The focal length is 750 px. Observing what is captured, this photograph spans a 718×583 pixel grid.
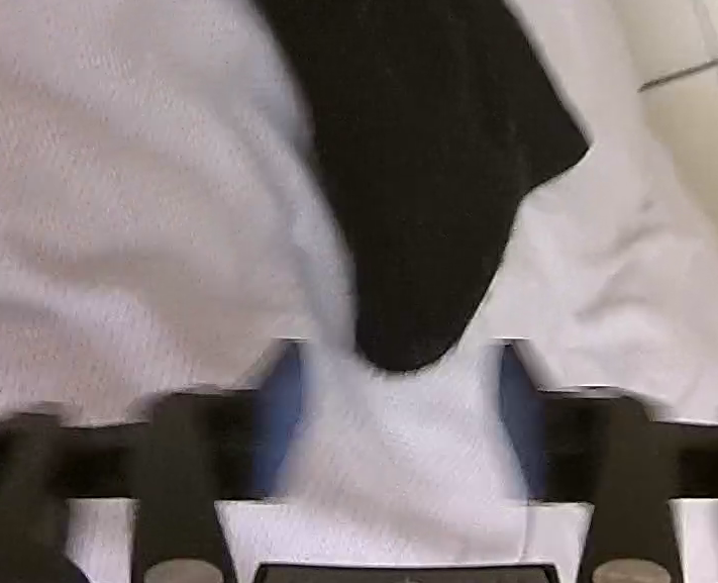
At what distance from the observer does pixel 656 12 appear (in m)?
1.91

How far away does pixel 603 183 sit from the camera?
0.61 metres

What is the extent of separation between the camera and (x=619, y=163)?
692 mm

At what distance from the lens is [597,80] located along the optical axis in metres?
0.72

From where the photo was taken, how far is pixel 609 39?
843 millimetres

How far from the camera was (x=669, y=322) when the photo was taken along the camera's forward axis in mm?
580

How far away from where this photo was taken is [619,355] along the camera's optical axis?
20.42 inches

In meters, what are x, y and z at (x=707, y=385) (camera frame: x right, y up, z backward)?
(0.290, -0.086, -0.576)

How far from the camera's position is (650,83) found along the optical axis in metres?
2.00

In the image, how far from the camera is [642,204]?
0.72m
